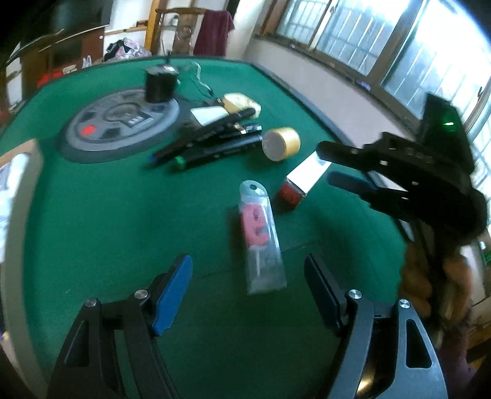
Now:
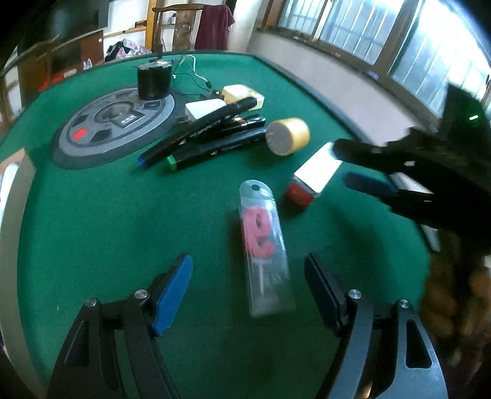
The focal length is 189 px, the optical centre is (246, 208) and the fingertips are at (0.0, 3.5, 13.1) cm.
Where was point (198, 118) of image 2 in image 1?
[204, 125]
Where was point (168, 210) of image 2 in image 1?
[173, 205]
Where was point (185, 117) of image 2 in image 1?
[190, 122]
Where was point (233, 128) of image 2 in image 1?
[234, 134]
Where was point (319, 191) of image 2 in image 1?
[308, 191]
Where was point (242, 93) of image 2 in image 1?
[242, 102]
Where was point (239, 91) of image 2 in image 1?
[238, 101]
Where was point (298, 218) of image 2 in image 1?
[289, 215]
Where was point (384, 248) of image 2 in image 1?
[365, 241]
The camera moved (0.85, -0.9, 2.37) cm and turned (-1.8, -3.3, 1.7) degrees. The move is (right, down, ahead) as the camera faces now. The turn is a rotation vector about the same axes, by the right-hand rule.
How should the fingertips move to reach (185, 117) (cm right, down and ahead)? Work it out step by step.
Match in image 1: (190, 122)
Lens distortion: too large to triangulate
Depth ≈ 19.3 cm
Right of the camera ≈ -7.1 cm
Down from the camera ≈ -10.5 cm
From the fingertips = (right, down, depth) − fingertips = (-7.1, -10.5, 19.3) − (0.0, 3.5, 13.1) = (-7.1, -14.0, 6.2) cm
Would closing now pinch that exact spot? no
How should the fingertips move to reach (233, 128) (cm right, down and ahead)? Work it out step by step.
Match in image 1: (234, 134)
Lens distortion: too large to triangulate
Depth ≈ 19.1 cm
Right of the camera ≈ -1.3 cm
Down from the camera ≈ -8.6 cm
From the fingertips = (right, down, depth) − fingertips = (-1.3, -8.6, 19.1) − (0.0, 3.5, 13.1) = (-1.3, -12.1, 6.0) cm
Would closing now pinch that exact spot? no
